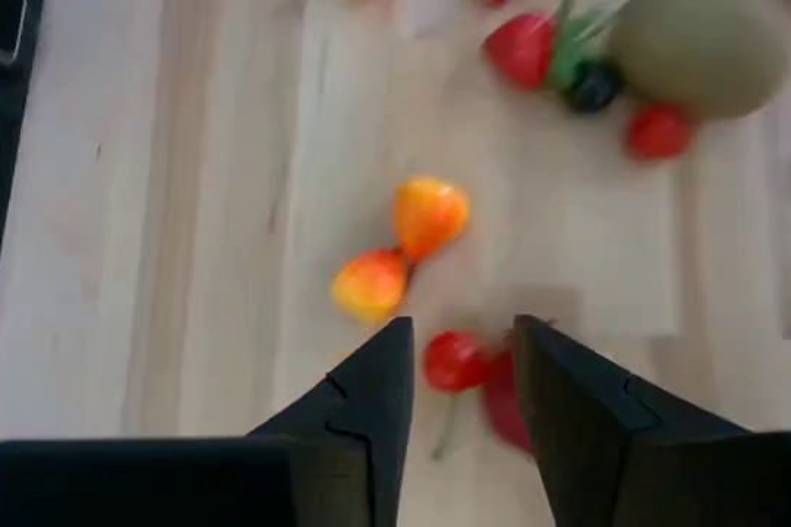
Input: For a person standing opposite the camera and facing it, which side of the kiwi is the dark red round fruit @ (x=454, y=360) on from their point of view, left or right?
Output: right
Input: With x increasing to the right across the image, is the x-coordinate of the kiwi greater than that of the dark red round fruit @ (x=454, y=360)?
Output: yes
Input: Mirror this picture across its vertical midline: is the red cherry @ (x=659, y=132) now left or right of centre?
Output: left
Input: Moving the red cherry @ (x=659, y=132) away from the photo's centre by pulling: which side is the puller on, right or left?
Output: right
